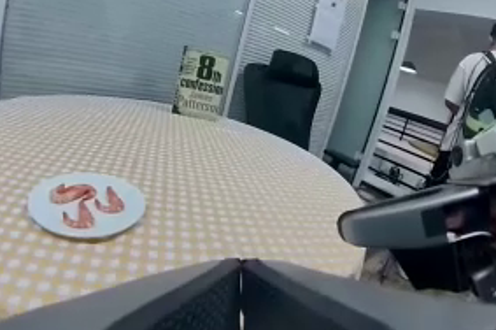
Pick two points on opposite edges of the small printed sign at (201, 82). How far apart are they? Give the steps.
Real size ≈ 16.6 cm
Edges: (179, 79), (224, 86)
Size in the image = √((224 - 179)² + (86 - 79)²) = 46 px
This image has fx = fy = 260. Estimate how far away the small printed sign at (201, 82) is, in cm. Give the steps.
Distance = focal length × real size / size in the image = 260 × 16.6 / 46 = 93.8 cm
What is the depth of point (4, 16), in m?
0.743
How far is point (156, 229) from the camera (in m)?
0.320
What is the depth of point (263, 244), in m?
0.341
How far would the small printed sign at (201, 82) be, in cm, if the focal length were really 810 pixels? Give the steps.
Distance = focal length × real size / size in the image = 810 × 16.6 / 46 = 292.3 cm
